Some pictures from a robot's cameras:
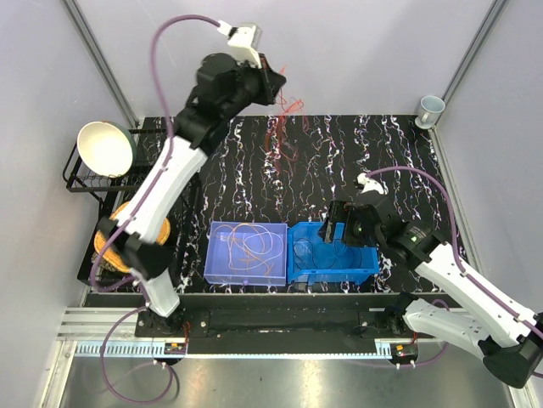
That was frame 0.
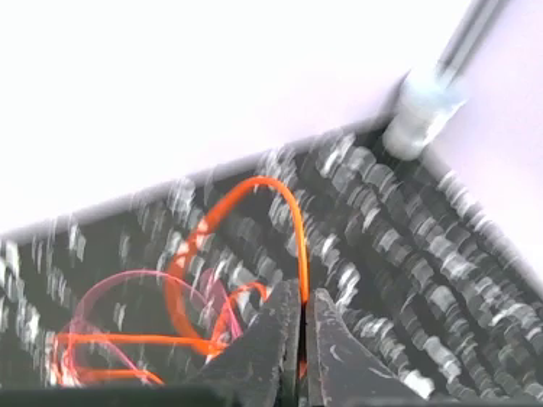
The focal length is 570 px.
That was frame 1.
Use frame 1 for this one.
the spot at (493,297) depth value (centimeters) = 70.5
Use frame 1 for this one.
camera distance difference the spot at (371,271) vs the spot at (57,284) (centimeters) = 9.7
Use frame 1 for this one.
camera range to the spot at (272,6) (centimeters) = 55.3
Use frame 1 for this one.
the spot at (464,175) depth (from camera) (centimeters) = 82.3
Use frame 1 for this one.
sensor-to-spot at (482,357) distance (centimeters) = 65.0
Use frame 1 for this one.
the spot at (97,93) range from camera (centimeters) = 52.5
